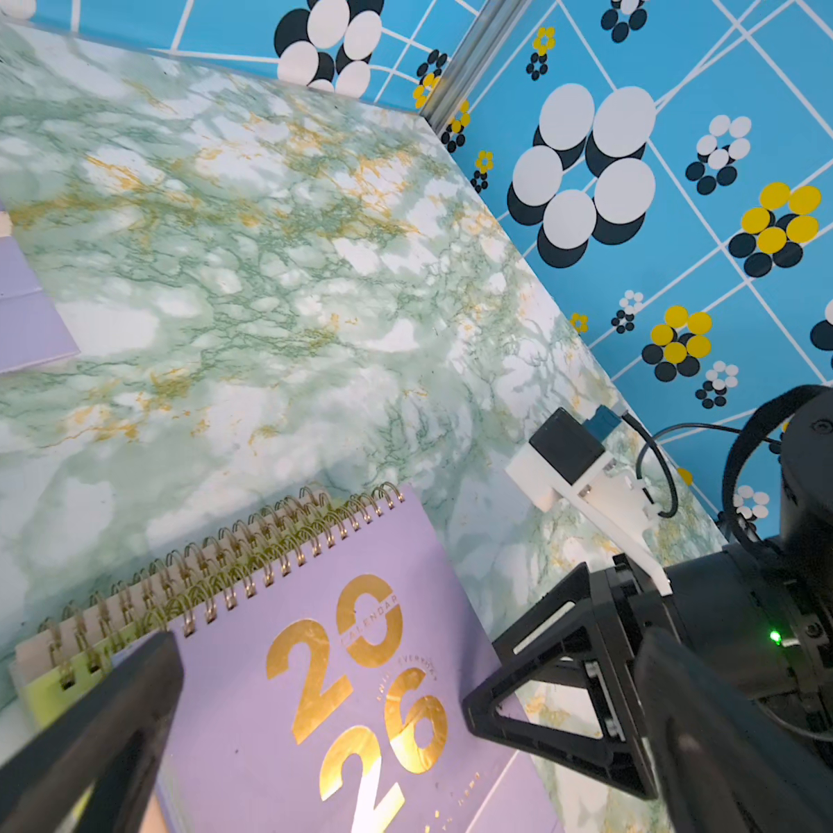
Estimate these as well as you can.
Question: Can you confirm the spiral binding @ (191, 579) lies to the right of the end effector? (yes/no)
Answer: no

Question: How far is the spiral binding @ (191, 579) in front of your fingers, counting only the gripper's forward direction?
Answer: roughly 8.7 centimeters

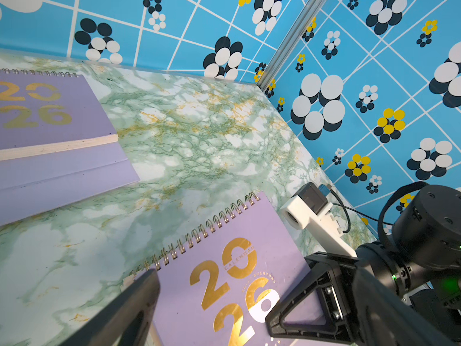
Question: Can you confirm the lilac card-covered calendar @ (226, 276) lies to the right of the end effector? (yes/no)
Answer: no

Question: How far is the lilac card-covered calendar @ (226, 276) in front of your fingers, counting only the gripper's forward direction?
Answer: roughly 6.8 centimeters

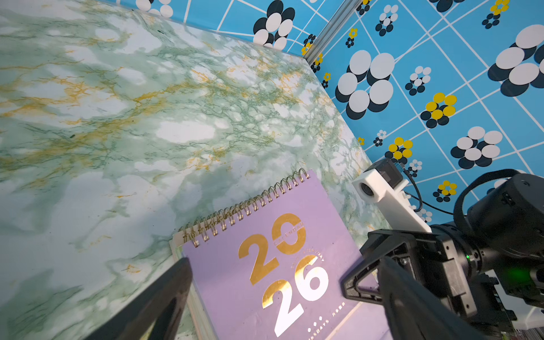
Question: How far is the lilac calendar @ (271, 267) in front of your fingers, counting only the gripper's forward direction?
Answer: roughly 5.6 centimeters

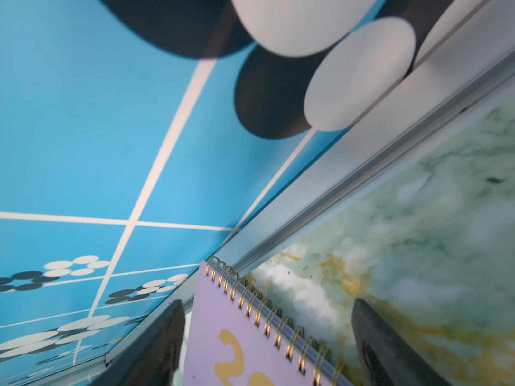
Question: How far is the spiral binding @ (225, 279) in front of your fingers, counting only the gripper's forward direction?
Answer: roughly 4.4 centimeters

